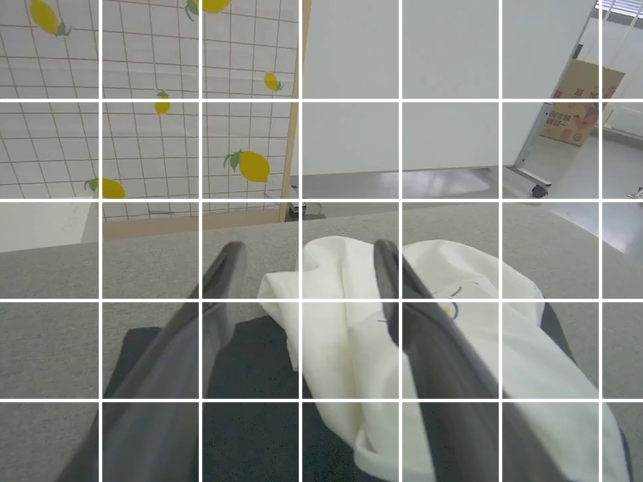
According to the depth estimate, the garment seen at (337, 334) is 21.3 cm from the camera.
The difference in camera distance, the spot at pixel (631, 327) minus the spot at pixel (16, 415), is 15.7 cm.
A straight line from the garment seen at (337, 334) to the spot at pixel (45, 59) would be 70.6 cm long.
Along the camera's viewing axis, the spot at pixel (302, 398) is 20.7 cm out.
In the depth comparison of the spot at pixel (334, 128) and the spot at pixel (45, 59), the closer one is the spot at pixel (45, 59).
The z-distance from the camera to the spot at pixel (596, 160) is 247.5 cm.
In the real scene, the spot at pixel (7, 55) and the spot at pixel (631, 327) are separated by 94.7 cm, point to point.
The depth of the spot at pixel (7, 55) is 49.4 cm.
